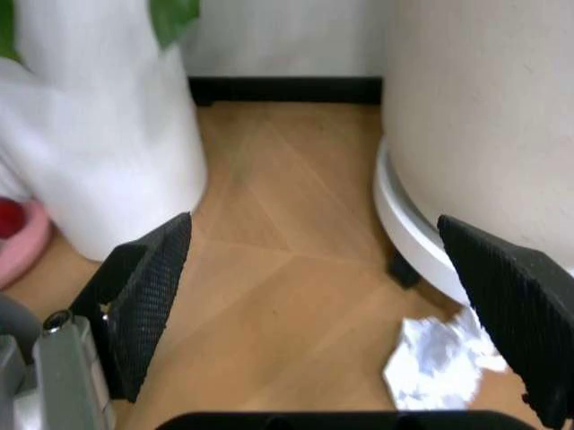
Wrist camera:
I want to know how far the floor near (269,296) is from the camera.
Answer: 532 mm
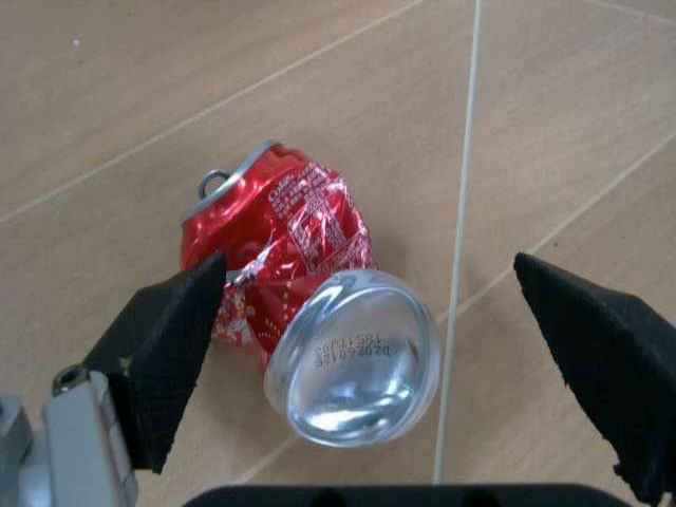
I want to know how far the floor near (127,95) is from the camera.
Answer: 198 mm
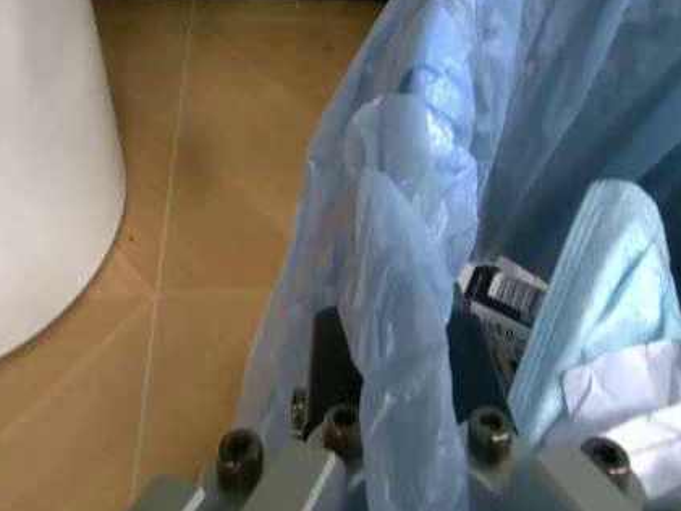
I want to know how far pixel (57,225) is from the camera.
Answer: 473 mm
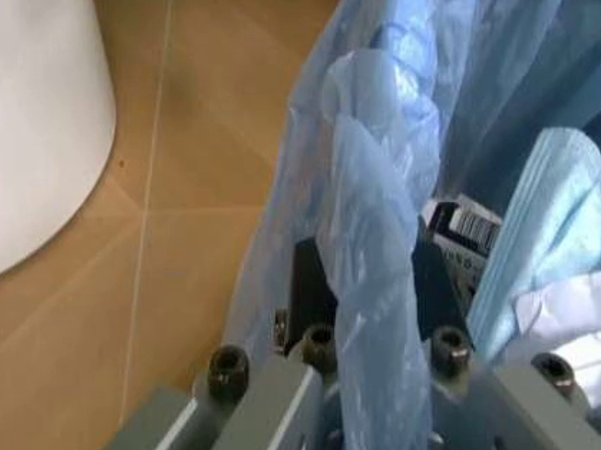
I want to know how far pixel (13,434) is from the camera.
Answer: 426 mm
